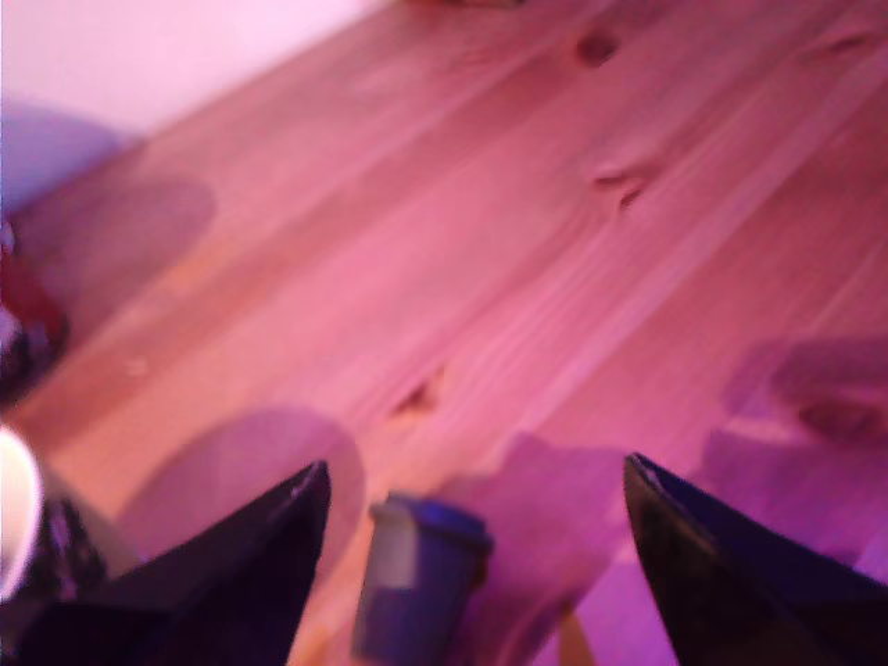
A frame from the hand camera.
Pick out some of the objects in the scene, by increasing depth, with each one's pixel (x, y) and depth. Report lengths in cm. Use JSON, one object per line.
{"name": "white and black mug", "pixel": [54, 547], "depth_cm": 13.0}
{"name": "dark gray plastic cup", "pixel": [426, 558], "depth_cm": 15.7}
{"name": "red and black object", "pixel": [33, 329], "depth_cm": 27.5}

